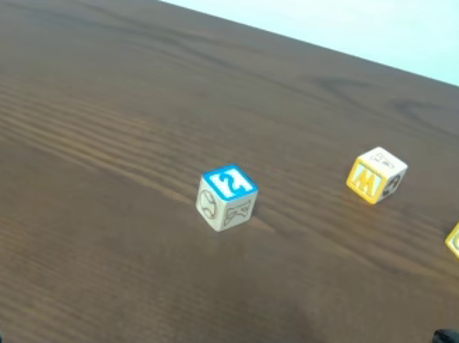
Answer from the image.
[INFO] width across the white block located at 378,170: 4.0 cm
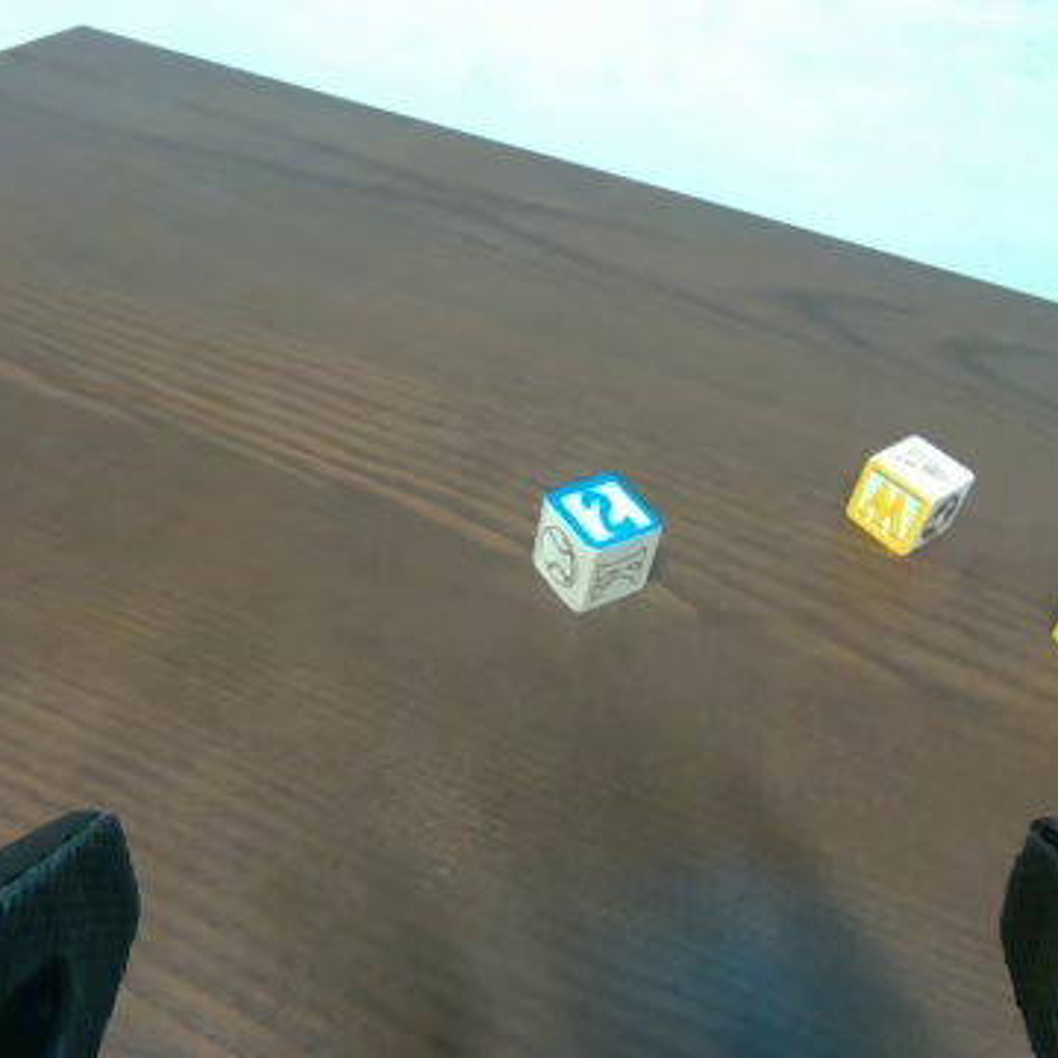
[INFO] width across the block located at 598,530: 4.5 cm
